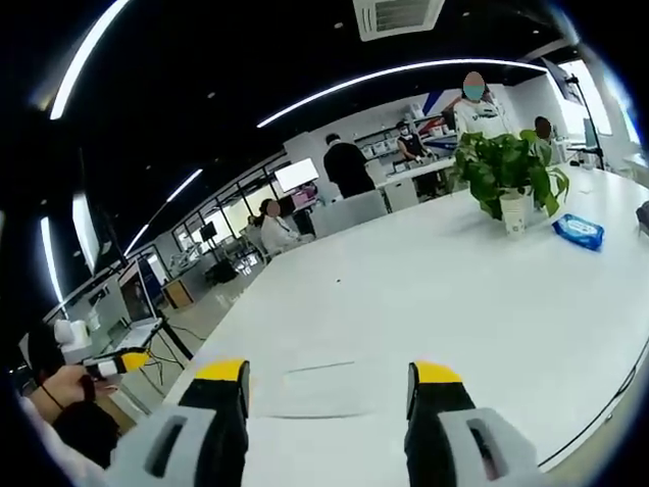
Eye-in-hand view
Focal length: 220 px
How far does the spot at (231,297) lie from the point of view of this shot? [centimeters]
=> Approximately 316.8 centimeters.
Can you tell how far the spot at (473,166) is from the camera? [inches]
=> Approximately 17.7 inches.
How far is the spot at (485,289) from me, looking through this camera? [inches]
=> Approximately 12.8 inches.
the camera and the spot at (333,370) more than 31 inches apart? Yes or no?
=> No.
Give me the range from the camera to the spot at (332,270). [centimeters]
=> Approximately 75.1 centimeters.
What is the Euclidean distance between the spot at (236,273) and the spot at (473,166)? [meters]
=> Approximately 4.650 meters.
